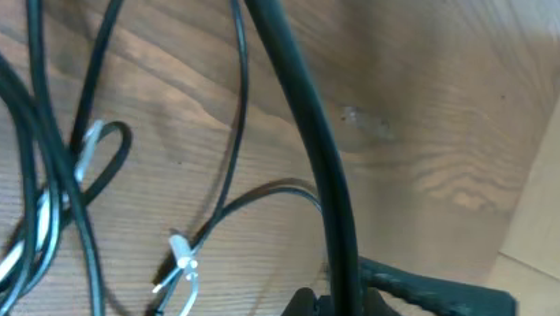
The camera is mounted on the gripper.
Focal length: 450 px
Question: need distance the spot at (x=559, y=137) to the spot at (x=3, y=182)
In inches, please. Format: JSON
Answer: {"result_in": 30.8}

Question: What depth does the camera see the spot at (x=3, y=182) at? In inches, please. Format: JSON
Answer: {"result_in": 9.0}

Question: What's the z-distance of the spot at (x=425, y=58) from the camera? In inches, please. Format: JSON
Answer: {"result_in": 16.7}

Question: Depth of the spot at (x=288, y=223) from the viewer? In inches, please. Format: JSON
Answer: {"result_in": 14.5}

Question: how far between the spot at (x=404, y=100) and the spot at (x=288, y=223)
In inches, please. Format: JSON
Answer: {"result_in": 6.6}

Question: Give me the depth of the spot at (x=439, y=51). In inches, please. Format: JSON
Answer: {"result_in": 17.1}

